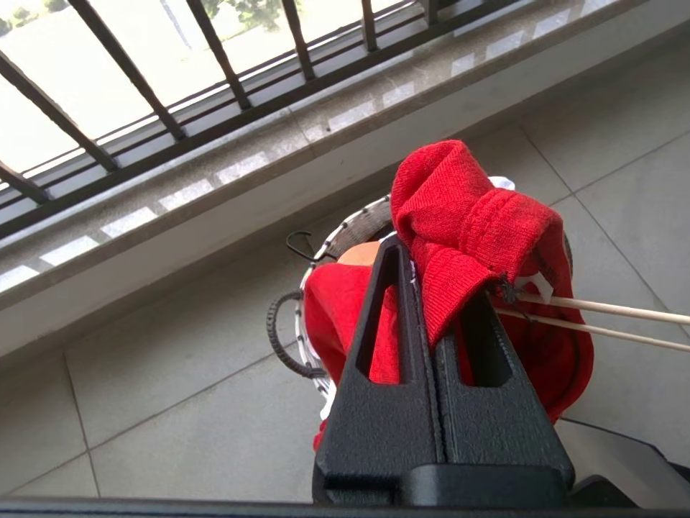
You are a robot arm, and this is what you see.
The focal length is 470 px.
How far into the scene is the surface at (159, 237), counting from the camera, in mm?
915 mm.
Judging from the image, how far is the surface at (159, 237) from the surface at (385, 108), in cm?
It's about 49.6 cm.
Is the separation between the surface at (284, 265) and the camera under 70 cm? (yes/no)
No.
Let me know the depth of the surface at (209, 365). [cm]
102.9 cm or so.
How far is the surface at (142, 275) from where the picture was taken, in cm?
Somewhere near 99.6 cm.
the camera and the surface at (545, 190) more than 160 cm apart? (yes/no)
No.
